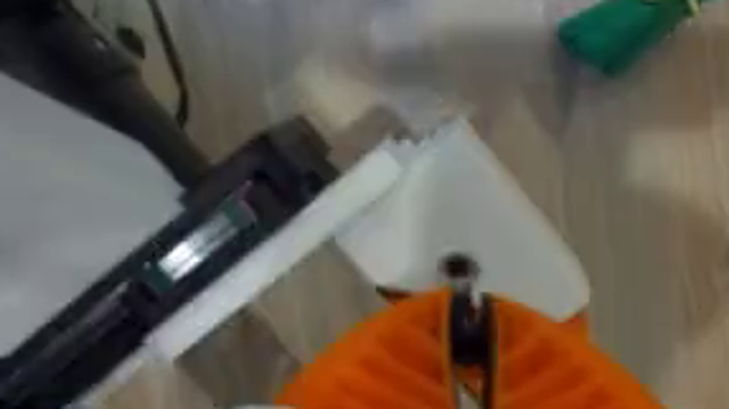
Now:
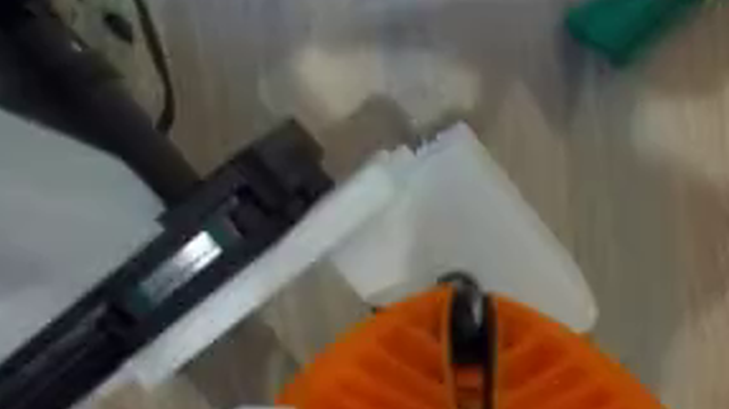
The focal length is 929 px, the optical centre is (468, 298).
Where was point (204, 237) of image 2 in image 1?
[221, 217]
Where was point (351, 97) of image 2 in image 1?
[354, 106]
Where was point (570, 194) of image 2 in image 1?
[565, 200]
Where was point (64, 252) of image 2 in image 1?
[91, 231]
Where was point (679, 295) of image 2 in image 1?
[672, 298]
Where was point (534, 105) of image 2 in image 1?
[530, 115]
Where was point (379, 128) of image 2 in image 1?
[381, 137]
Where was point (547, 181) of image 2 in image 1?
[543, 188]
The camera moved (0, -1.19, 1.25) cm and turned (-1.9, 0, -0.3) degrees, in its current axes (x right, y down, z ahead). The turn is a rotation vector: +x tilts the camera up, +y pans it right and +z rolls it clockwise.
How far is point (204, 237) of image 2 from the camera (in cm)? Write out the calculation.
In image 1: (221, 217)
Lens distortion: small
With the camera's turn undone = (221, 217) rotated by (1.9, 0, 0.3) degrees = (221, 185)
Parallax in y = 185 - 237 = -52 px
Pixels from centre = 185 - 298 = -113 px
Depth = (focal length · move down - pixels from centre · move ahead) / parallax = (929 · (-1.19) - (-113) · 1.25) / (-52) = (-1105.51 - (-141.25)) / (-52) = -964.26 / (-52) = 18.5 cm
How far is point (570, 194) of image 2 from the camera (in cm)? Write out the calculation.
In image 1: (565, 200)
Lens distortion: small
With the camera's turn undone = (565, 200) rotated by (1.9, 0, 0.3) degrees = (566, 169)
Parallax in y = 169 - 194 = -25 px
Pixels from centre = 169 - 298 = -129 px
Depth = (focal length · move down - pixels from centre · move ahead) / parallax = (929 · (-1.19) - (-129) · 1.25) / (-25) = (-1105.51 - (-161.25)) / (-25) = -944.26 / (-25) = 37.8 cm
